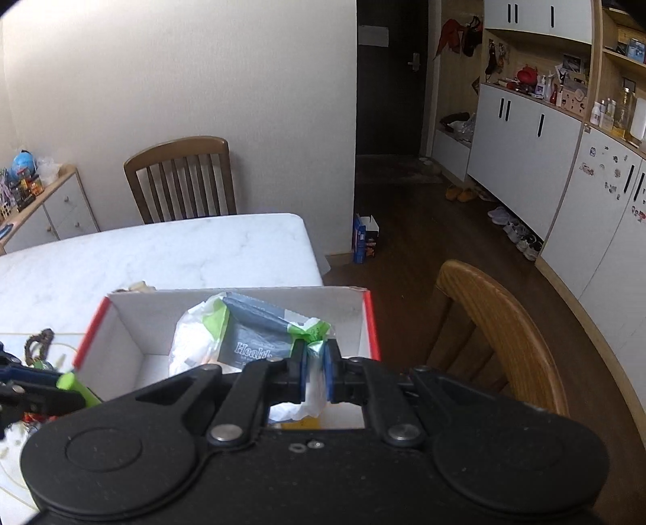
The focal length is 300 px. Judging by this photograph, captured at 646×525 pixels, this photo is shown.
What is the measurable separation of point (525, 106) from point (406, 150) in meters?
1.527

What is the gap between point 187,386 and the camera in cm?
7.8

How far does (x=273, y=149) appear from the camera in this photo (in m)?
1.177

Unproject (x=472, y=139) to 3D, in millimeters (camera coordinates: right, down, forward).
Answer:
(1246, -1093, 2002)

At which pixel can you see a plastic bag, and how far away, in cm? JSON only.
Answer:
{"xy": [226, 335], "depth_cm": 16.0}

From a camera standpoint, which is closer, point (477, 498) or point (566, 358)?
point (477, 498)

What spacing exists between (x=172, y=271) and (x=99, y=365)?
0.821 feet

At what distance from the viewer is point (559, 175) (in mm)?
1235

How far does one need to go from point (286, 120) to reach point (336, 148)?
0.818ft

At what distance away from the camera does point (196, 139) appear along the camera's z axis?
1.015 meters

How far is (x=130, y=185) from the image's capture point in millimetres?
1035

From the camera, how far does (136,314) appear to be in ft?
0.957

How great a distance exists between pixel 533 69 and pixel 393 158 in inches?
64.40

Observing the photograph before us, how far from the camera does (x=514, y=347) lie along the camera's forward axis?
0.335 m

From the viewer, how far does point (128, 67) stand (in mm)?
799

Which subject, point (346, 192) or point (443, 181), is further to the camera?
point (443, 181)

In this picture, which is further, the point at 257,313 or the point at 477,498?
the point at 257,313

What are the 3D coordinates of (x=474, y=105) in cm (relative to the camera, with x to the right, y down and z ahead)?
(144.1, -156.5, 216.0)
